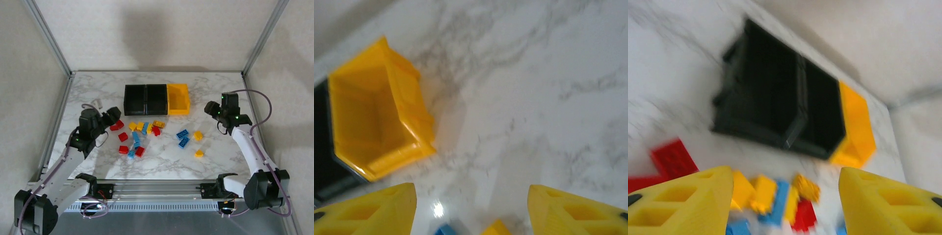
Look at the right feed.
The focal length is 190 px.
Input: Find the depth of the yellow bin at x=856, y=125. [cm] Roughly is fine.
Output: 49 centimeters
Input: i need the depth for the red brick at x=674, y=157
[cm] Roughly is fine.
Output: 21 centimeters
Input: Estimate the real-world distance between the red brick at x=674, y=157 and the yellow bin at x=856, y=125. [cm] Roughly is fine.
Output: 41 centimeters
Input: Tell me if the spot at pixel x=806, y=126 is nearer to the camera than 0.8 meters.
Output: yes
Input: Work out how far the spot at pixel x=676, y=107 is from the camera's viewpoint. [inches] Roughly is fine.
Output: 10 inches
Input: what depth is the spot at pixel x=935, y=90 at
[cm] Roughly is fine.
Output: 75 centimeters
